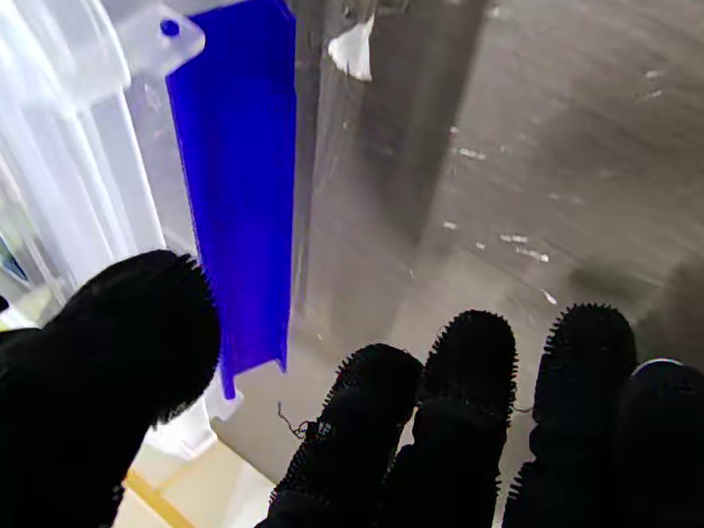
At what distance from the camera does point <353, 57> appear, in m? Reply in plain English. In this image, the depth of point <353, 57> is roughly 0.148 meters.
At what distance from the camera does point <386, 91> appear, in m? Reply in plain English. In this image, the depth of point <386, 91> is roughly 0.148 meters.
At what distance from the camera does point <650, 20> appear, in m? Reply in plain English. In this image, the depth of point <650, 20> is roughly 0.102 meters.
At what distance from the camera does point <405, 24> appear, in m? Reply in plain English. In this image, the depth of point <405, 24> is roughly 0.133 meters.
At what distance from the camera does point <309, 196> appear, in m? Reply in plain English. In this image, the depth of point <309, 196> is roughly 0.196 meters.
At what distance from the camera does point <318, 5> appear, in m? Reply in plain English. In this image, the depth of point <318, 5> is roughly 0.144 meters.
